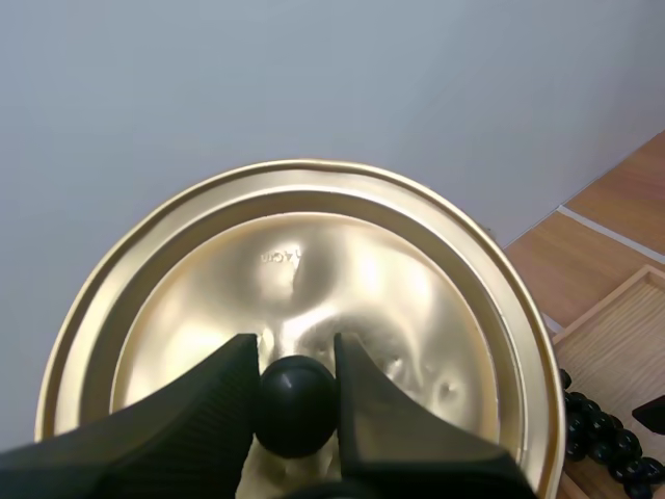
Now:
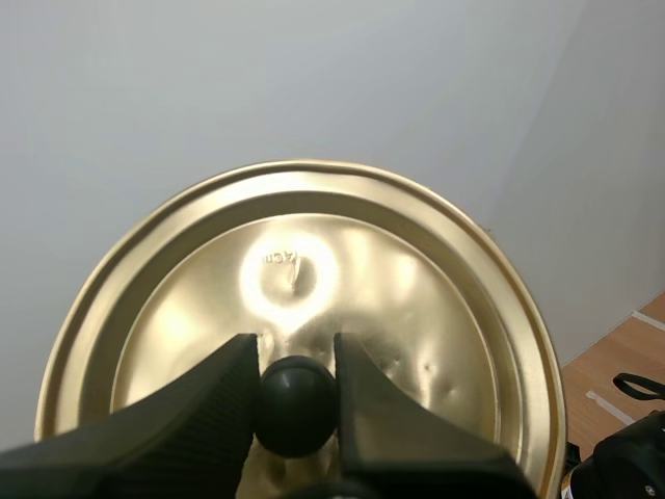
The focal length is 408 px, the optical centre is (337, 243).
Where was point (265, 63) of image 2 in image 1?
out of view
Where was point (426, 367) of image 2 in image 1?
moved
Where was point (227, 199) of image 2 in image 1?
moved
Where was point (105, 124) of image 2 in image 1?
out of view
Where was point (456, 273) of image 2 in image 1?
moved
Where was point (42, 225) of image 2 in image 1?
out of view
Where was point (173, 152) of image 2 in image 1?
out of view
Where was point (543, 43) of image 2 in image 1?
out of view
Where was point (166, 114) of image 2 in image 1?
out of view
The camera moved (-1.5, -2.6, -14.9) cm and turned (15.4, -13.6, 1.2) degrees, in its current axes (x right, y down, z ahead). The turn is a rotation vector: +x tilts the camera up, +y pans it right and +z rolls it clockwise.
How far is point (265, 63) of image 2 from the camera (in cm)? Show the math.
In image 1: out of view, so can't triangulate
Estimated depth ≈ 38.2 cm
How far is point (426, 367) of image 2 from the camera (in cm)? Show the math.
In image 1: it moved, so can't triangulate
Estimated depth ≈ 13.8 cm
